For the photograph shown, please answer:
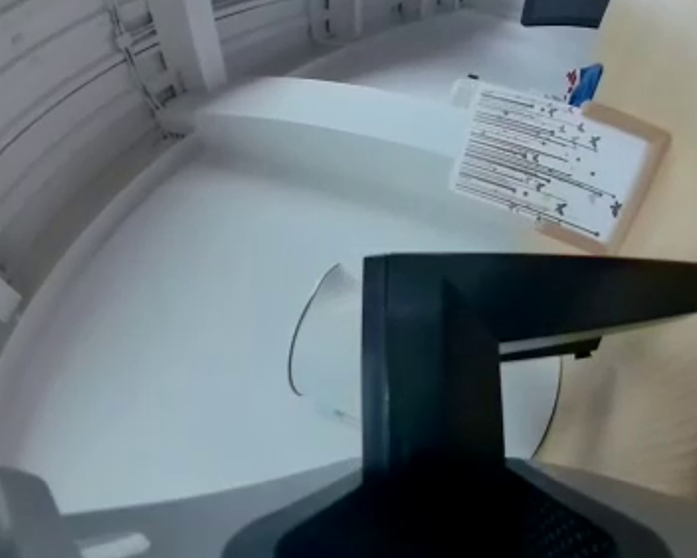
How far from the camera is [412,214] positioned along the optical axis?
1.219 m

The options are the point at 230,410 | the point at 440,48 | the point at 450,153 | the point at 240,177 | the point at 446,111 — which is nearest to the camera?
the point at 230,410

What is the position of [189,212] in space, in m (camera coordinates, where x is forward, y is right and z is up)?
(1.465, -0.773, 0.319)

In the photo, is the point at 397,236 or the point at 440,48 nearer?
the point at 397,236

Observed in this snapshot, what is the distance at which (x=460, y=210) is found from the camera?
1.203 m

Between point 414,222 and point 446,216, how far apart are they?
13.9cm

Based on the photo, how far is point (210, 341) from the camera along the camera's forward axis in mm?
1039

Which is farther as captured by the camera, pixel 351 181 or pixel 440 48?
pixel 440 48

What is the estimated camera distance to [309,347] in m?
0.947

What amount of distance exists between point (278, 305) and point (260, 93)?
124.4cm

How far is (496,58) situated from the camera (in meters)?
2.320

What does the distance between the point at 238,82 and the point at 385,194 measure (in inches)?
48.40

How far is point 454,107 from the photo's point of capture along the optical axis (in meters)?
1.256

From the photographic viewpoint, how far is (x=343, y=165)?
1425mm

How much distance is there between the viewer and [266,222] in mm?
1321

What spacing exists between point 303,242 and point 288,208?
23.2 centimetres

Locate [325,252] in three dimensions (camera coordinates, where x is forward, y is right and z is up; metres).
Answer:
(1.168, -0.087, 0.100)

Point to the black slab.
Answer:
(436, 412)
